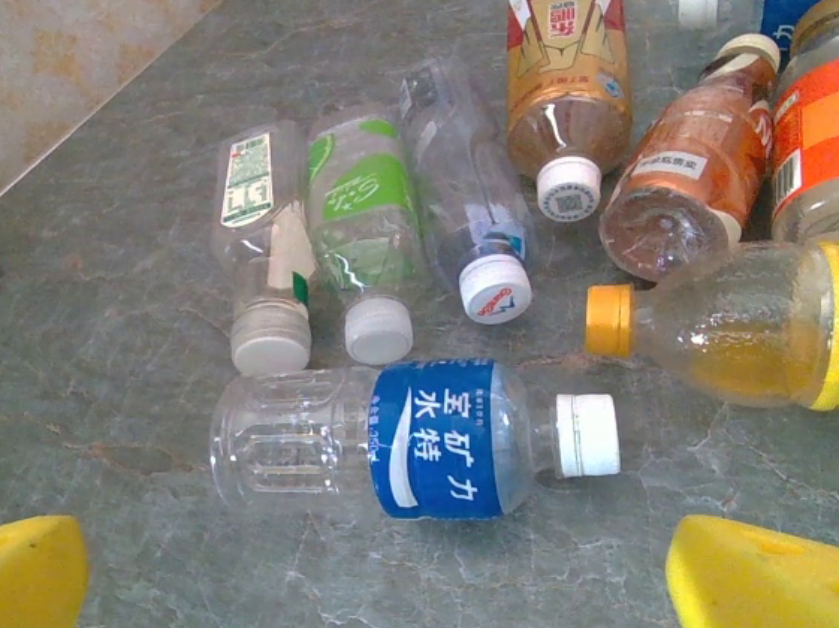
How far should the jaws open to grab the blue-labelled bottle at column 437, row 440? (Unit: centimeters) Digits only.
5.8

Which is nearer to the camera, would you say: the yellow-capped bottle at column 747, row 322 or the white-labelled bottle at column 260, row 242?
yellow-capped bottle

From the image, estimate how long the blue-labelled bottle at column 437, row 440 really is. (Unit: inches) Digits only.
6.1

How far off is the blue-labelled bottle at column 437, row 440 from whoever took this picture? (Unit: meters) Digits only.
0.208

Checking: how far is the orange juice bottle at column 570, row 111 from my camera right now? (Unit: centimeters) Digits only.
29.0

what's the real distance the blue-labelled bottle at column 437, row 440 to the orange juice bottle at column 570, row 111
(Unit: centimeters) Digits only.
18.5

